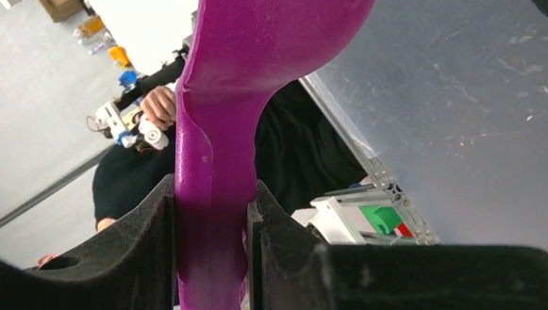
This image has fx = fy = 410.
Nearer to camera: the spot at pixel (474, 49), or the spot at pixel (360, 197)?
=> The spot at pixel (474, 49) is nearer the lens.
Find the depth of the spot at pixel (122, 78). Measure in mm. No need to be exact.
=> It's roughly 2463 mm from the lens.
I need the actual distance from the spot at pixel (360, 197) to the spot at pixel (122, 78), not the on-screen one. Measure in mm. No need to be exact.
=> It comes to 2082 mm.
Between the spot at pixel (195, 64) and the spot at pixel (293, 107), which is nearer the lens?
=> The spot at pixel (195, 64) is nearer.
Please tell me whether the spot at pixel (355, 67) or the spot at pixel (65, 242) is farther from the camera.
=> The spot at pixel (65, 242) is deeper.
